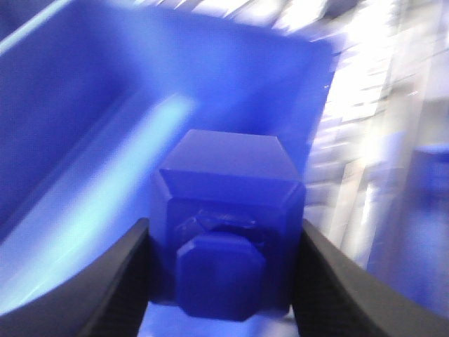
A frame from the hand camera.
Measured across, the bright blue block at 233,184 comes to 45 millimeters.
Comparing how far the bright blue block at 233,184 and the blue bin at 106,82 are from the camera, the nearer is the bright blue block.
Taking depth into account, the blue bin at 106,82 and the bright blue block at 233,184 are 431 millimeters apart.
